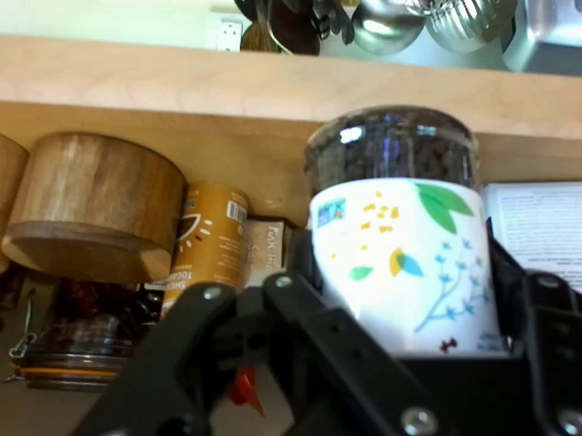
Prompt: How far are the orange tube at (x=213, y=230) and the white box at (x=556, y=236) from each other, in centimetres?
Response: 21.7 cm.

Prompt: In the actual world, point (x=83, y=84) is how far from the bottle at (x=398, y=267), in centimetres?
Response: 19.7 cm.

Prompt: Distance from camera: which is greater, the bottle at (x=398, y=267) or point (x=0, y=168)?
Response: Point (x=0, y=168).

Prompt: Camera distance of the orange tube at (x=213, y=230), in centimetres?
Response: 30.2 cm.

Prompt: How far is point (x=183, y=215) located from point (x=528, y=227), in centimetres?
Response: 22.4 cm.

